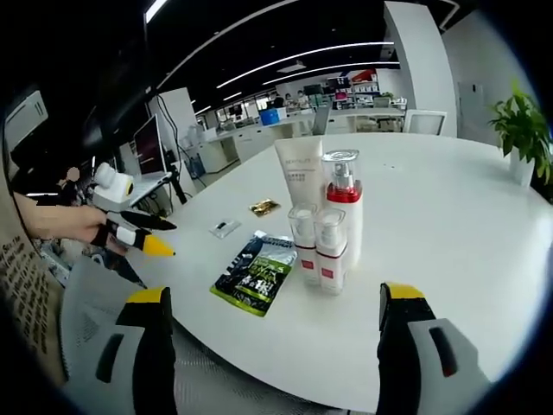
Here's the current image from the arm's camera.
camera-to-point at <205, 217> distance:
506 millimeters.
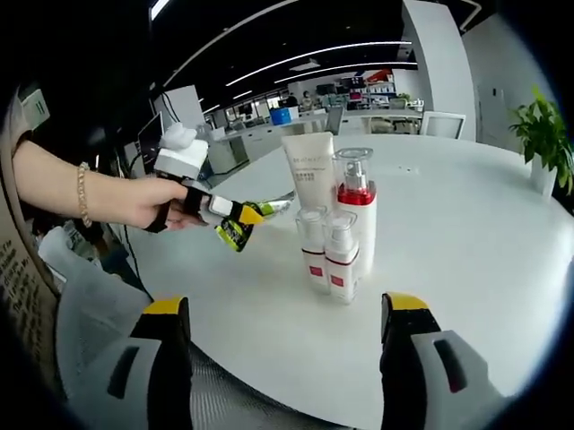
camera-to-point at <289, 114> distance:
2712 millimeters.
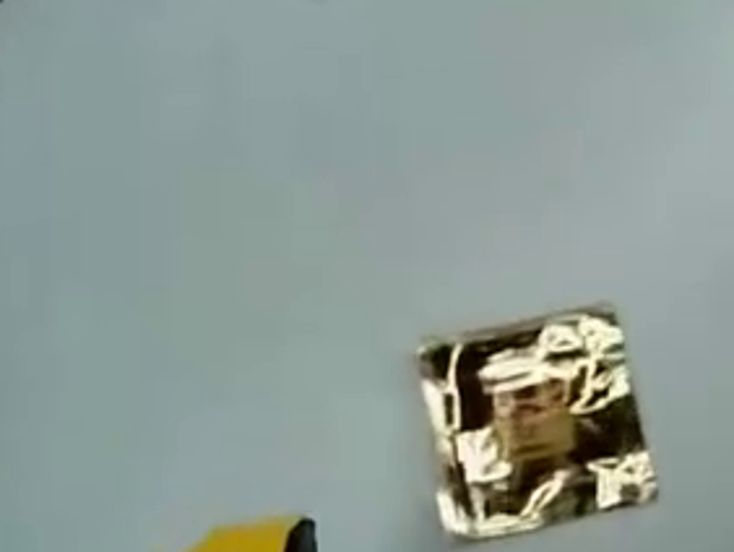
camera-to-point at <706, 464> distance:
130 millimeters.
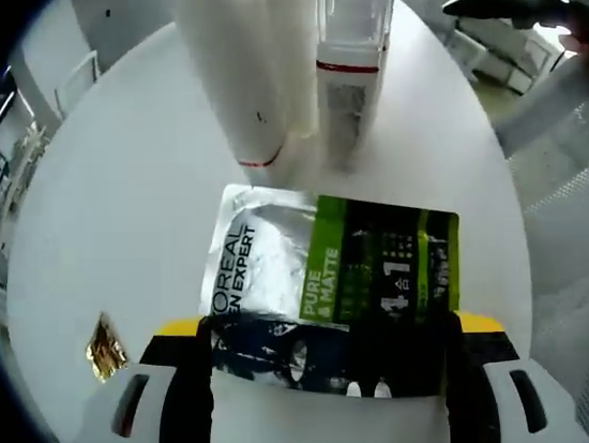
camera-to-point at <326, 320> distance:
111 millimeters.
